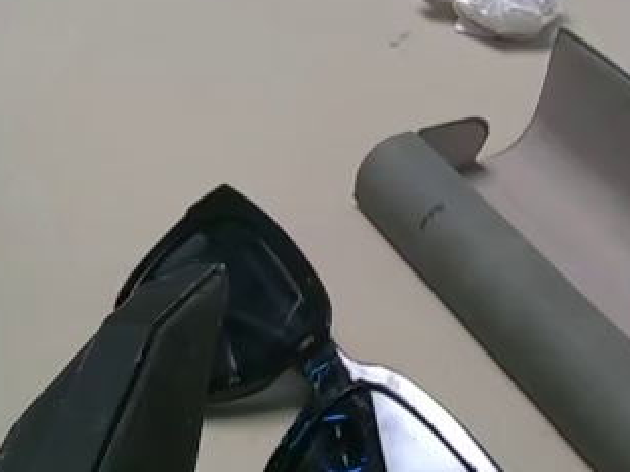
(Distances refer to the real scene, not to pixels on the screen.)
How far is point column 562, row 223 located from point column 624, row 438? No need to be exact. approx. 10 centimeters
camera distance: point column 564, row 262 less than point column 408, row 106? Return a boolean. true
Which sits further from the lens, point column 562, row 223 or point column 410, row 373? point column 562, row 223
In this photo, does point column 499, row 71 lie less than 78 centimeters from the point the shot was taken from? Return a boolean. true
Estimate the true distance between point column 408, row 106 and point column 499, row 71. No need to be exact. approx. 6 centimeters
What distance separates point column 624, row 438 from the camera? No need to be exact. approx. 20 centimeters
